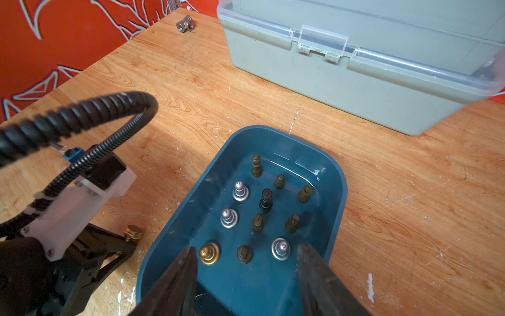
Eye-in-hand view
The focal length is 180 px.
Prompt: How should the TCP move, along its own three axes, to reach the storage box at (395, 60) in cm? Number only. Positive means right and up and forward.
Response: (20, 9, 20)

Prompt: How far do the arm's fingertips sit from the silver pawn at (241, 191) in cm? Number only.
Response: 17

